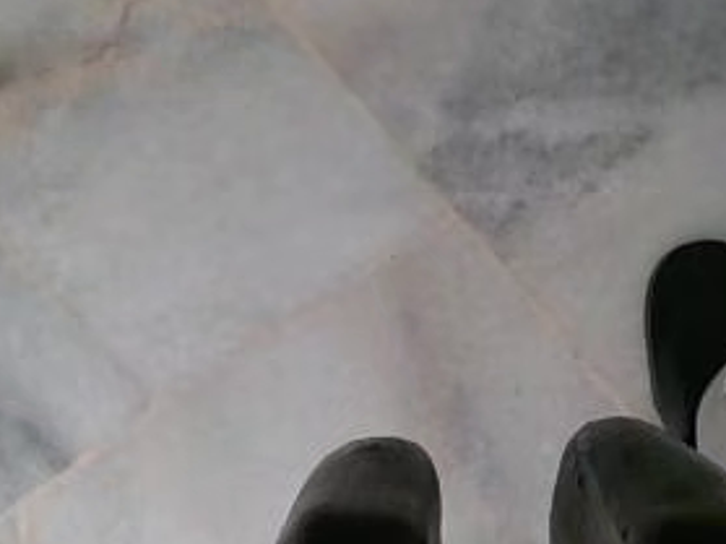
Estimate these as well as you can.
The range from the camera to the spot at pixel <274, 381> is 672 mm.
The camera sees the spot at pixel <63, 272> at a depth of 706 mm.
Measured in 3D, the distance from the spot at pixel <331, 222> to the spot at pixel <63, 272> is 183 mm.
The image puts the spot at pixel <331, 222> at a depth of 662 mm.
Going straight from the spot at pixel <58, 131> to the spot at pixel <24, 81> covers 38 mm.
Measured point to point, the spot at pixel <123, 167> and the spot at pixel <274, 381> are 166 mm apart.
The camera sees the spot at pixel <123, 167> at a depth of 694 mm.
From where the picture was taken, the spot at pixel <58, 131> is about 704 mm away.
